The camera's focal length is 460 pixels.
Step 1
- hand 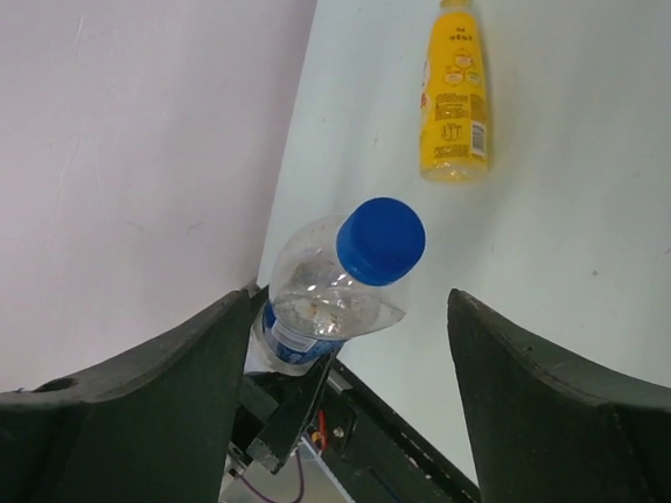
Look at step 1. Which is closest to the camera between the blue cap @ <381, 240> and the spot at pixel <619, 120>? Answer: The blue cap @ <381, 240>.
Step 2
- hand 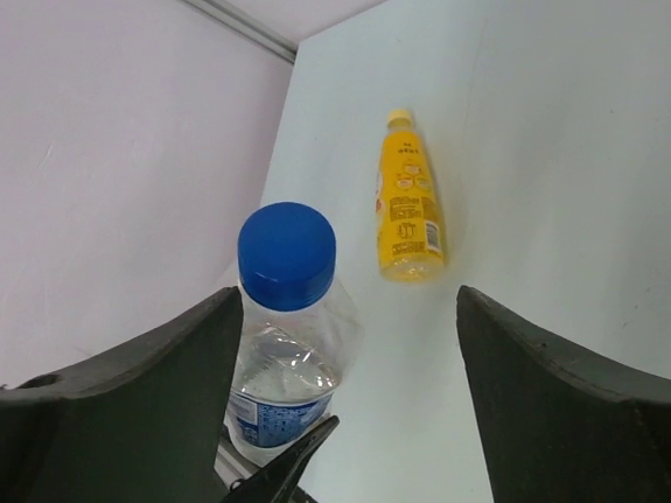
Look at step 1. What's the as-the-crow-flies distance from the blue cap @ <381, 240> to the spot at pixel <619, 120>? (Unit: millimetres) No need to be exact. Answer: 324 millimeters.
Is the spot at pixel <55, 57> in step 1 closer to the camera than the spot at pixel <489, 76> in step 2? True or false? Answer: False.
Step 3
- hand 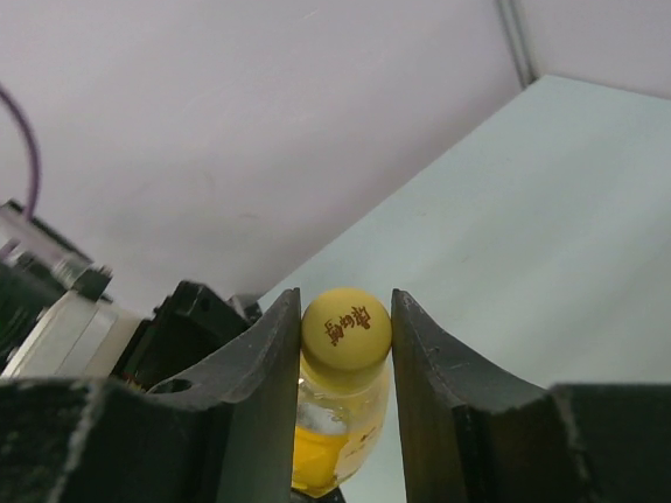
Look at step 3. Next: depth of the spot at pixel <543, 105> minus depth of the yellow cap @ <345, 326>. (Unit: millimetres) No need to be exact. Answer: 664 millimeters.
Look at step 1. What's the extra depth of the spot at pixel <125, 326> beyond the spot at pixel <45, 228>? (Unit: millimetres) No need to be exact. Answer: 126 millimeters.
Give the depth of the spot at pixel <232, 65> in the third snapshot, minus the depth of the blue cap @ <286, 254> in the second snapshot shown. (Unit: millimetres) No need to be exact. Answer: 578 millimeters.
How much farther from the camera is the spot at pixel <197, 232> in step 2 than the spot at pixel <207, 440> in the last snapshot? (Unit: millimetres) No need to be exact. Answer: 777 millimeters.
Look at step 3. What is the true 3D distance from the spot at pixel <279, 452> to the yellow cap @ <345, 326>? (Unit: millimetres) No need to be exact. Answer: 44 millimeters.
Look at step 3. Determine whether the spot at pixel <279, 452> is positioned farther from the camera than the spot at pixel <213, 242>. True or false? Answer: False.
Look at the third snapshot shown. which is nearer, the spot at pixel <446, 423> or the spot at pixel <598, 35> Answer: The spot at pixel <446, 423>.
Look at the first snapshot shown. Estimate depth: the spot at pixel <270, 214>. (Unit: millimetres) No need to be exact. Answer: 852 millimeters.
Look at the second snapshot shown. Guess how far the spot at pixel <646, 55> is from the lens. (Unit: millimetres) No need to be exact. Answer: 374 millimeters.
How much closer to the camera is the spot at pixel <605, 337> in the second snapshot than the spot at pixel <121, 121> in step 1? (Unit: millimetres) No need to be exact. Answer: 362 millimeters.
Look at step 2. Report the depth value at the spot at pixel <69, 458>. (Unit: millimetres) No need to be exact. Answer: 63 millimeters.
